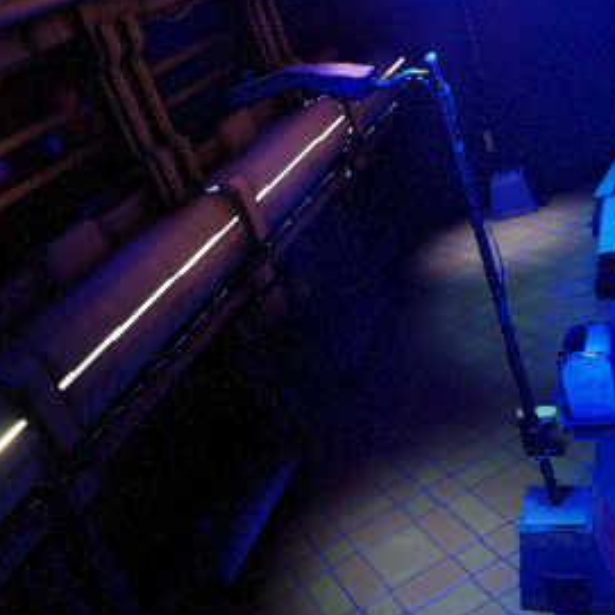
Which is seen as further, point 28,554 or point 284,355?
point 284,355

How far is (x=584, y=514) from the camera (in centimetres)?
776

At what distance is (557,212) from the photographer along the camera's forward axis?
58.6 ft

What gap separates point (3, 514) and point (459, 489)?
248 inches

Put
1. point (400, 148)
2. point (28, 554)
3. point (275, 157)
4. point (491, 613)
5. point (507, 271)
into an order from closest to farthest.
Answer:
point (28, 554), point (491, 613), point (275, 157), point (507, 271), point (400, 148)

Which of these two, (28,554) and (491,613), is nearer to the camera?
(28,554)

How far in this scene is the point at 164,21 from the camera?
474 inches

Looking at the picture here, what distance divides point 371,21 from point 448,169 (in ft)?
13.7

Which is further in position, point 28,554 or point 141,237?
point 141,237

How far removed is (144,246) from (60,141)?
1.86 m

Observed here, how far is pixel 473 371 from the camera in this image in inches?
509

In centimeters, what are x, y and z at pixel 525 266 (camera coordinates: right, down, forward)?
(438, -78, 1587)

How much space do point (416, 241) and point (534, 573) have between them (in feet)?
40.3

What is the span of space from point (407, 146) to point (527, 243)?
4.71 m

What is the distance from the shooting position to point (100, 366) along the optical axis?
7660 mm

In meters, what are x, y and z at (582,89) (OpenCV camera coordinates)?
(6.34, -5.09, 18.65)

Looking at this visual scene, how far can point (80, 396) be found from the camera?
732 centimetres

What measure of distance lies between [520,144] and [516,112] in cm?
79

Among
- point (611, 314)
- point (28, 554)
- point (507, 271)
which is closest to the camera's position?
point (28, 554)

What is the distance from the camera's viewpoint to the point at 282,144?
41.3 feet

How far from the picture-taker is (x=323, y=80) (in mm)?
6482

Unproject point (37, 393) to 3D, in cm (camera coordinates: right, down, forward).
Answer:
(-263, 84, 671)

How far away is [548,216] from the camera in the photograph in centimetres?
1780
